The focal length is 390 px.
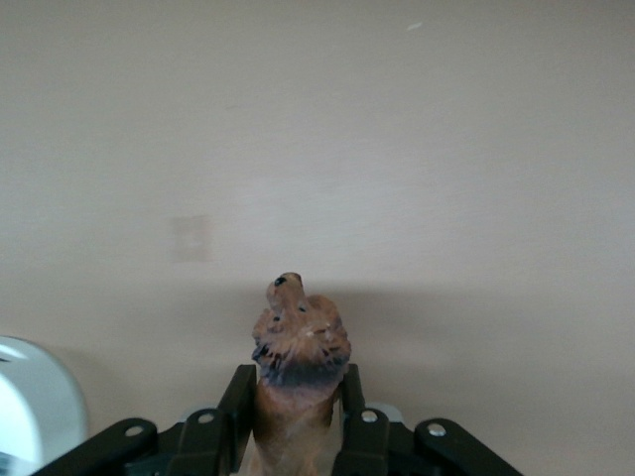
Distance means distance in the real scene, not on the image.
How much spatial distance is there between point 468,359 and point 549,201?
107 millimetres

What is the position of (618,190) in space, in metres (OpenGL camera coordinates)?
(0.179, 0.031, -0.229)

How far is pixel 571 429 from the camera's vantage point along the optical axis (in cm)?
22.7

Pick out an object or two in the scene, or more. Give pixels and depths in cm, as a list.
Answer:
- lion statue (297, 382): 11.9 cm

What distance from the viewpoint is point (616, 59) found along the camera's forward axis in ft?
0.759

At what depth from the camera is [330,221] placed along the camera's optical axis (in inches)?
9.25

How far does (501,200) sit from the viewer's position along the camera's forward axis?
23.2 centimetres

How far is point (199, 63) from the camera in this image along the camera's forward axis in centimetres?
24.0

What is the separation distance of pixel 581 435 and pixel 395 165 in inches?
7.72

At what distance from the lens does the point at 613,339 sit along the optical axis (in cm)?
22.8

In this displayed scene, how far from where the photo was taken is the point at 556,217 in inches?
9.07

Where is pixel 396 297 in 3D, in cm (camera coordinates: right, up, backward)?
(4.6, -3.3, -23.3)

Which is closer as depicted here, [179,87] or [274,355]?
[274,355]

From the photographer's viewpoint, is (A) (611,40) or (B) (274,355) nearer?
(B) (274,355)

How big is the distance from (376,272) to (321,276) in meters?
0.033

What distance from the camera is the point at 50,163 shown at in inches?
9.52

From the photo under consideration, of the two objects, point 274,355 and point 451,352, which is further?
point 451,352

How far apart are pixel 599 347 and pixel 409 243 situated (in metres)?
0.129
